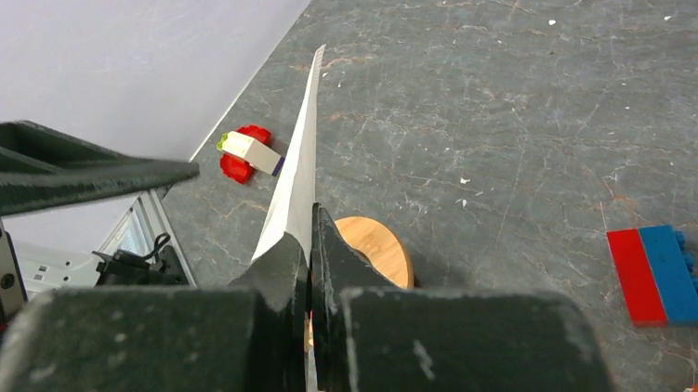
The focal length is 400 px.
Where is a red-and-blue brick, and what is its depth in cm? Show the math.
Pixel: (661, 290)
Edge pixels: (646, 228), (674, 324)
Span in pixels = √((674 - 646)² + (324 - 228)²) = 100 px
Real span ≈ 6.4 cm
Distance = focal length · real span / span in pixels = 400 · 6.4 / 100 = 25.6 cm
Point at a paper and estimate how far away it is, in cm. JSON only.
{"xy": [289, 217], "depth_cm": 10.3}
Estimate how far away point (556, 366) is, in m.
0.030
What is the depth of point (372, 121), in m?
0.542
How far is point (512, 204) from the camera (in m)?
0.383
